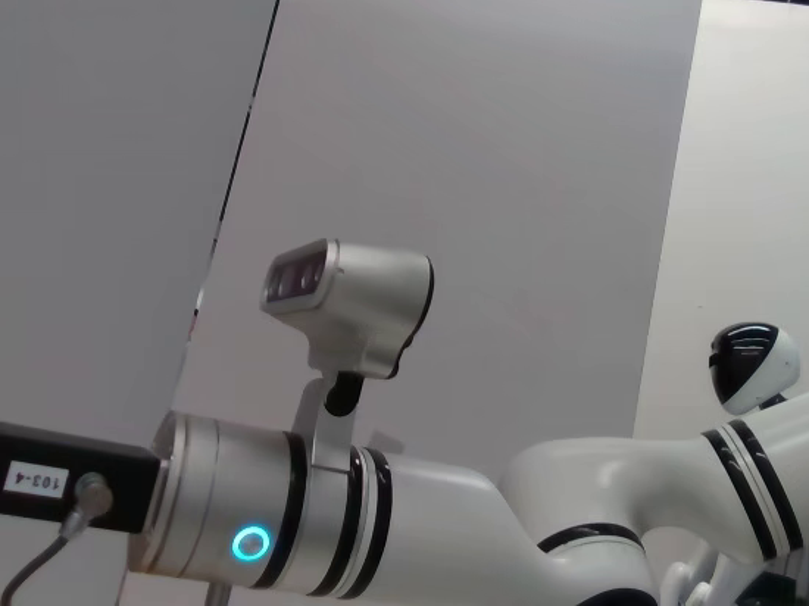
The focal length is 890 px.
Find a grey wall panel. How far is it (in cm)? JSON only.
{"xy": [486, 121], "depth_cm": 83.1}
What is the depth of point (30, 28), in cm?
56.2
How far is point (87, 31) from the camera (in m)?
0.618
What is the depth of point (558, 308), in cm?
78.4
